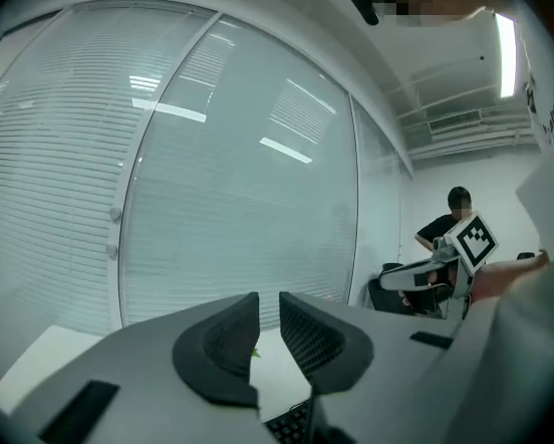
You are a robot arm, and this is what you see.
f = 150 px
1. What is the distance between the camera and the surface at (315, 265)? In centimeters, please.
72.1 cm.
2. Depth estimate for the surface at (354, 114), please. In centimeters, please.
105.0 cm.
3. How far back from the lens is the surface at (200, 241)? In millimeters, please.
435 mm.
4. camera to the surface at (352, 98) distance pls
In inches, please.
42.9 in.
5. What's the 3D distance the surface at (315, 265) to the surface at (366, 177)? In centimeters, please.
83.7 cm.
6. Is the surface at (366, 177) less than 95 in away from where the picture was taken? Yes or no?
Yes.
